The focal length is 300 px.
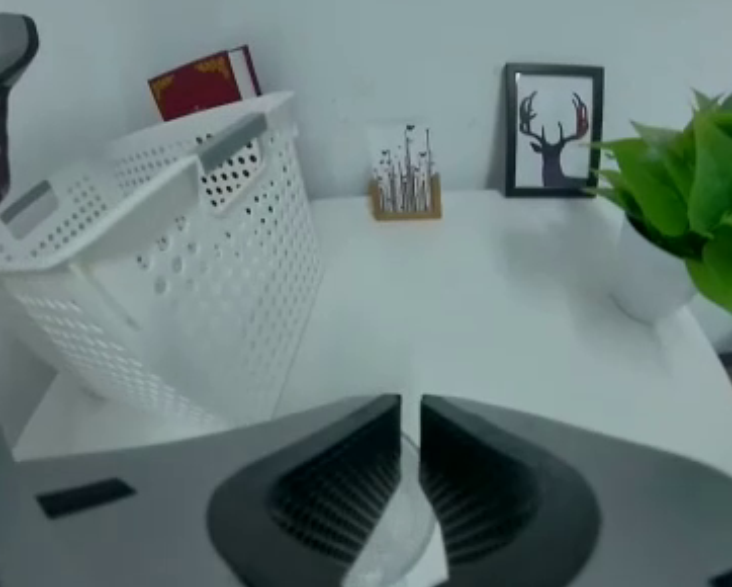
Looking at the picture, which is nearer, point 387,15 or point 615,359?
point 615,359

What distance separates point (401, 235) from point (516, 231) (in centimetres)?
15.9

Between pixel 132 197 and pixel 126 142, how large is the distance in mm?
316

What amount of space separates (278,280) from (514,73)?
40.8 cm

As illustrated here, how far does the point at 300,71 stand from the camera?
40.3 cm

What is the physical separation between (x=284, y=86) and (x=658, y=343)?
1.991ft

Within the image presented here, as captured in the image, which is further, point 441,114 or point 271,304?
point 441,114

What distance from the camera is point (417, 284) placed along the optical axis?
1.136 feet

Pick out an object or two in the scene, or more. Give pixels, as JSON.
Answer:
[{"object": "glass wall", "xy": [385, 533]}]

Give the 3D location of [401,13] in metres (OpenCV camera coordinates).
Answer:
(0.038, -0.381, 0.313)

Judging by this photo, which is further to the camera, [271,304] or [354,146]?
[354,146]

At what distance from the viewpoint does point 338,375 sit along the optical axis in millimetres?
286

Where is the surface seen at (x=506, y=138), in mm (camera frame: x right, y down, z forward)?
(204, -224, 381)

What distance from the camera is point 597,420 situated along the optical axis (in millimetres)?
202

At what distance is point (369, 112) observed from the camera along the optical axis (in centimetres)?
42.8

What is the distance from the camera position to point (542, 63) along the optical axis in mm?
307

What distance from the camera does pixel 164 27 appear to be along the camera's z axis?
0.372 meters

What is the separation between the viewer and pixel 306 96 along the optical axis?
16.90 inches
